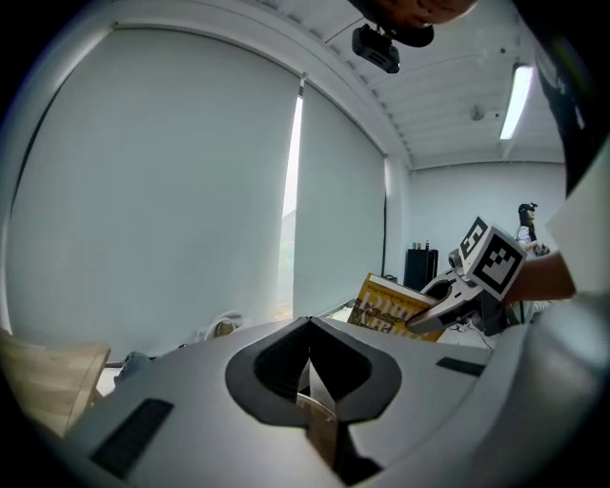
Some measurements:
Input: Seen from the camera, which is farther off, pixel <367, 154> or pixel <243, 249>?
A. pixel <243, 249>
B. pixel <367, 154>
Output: B. pixel <367, 154>
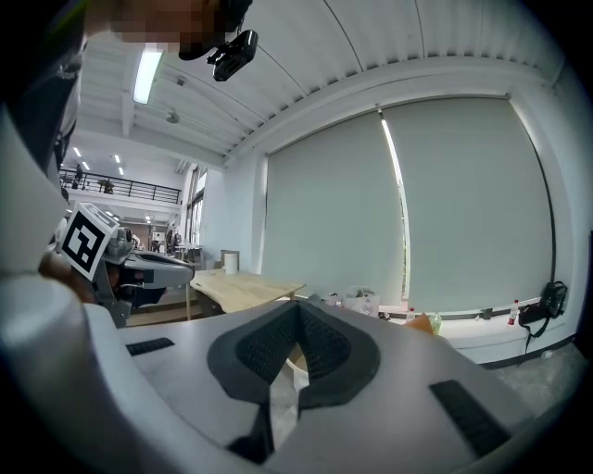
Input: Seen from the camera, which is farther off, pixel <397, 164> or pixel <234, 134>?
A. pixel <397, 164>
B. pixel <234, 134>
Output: B. pixel <234, 134>
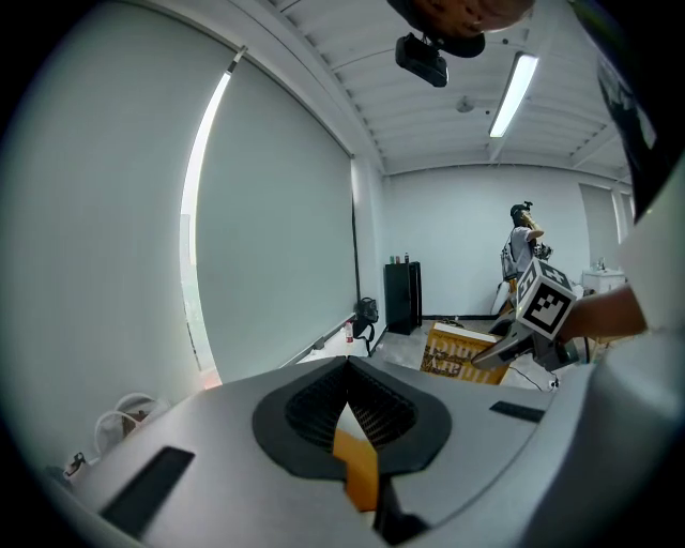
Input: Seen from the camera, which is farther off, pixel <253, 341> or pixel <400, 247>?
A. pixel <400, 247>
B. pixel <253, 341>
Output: A. pixel <400, 247>
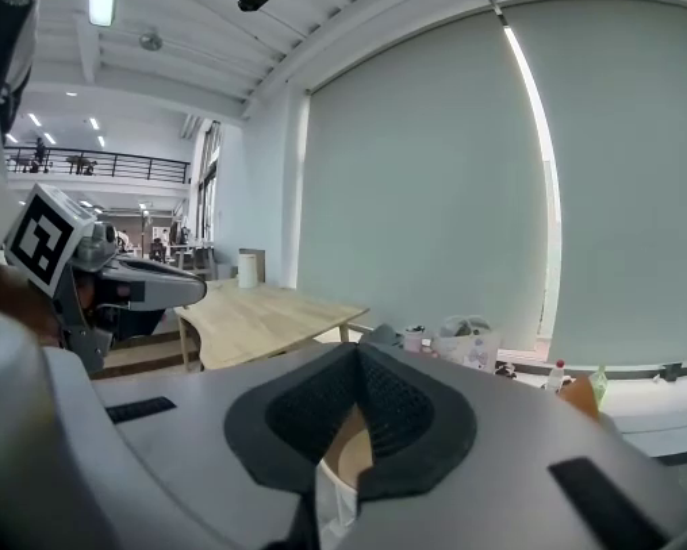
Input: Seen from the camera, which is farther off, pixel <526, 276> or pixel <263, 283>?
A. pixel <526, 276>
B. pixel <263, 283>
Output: B. pixel <263, 283>
